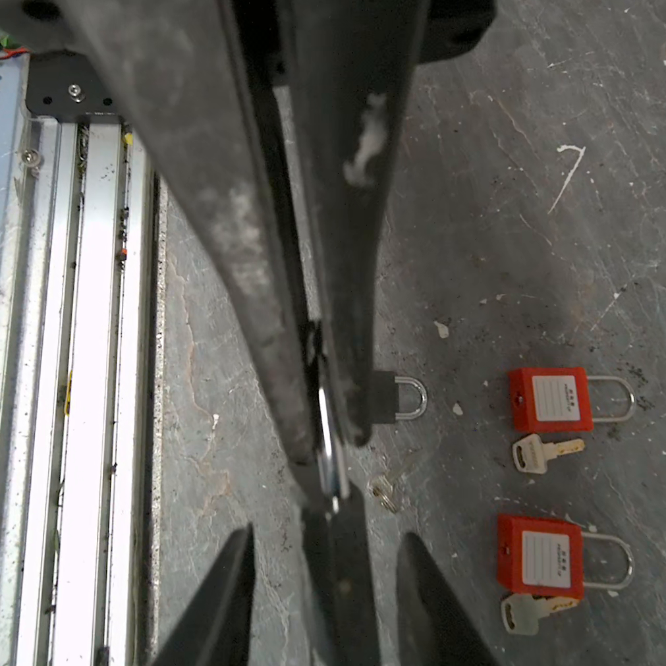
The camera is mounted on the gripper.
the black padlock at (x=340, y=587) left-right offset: 0.3 cm to the right
